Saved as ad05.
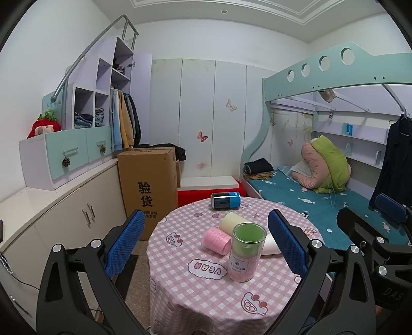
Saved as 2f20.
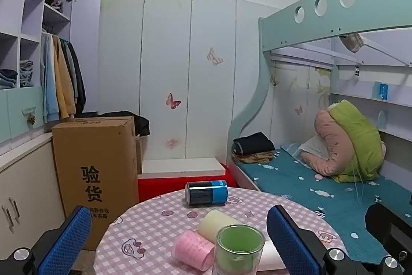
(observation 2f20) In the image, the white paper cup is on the right.
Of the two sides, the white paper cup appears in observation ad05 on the right.
